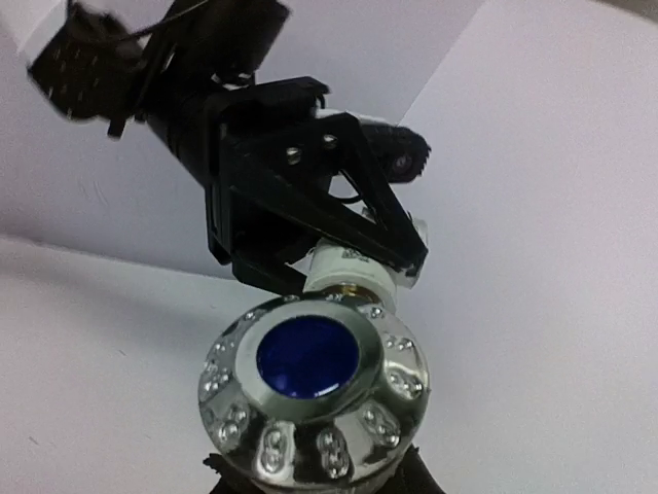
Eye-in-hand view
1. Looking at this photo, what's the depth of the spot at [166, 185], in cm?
Looks like 58 cm.
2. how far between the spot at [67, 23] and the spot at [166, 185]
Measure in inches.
Best guess: 18 in.
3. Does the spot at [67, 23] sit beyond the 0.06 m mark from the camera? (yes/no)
yes
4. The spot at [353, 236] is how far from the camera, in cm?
Its depth is about 14 cm.
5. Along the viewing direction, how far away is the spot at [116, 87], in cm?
Its depth is about 17 cm.
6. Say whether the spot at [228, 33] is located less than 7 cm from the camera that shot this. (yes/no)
no
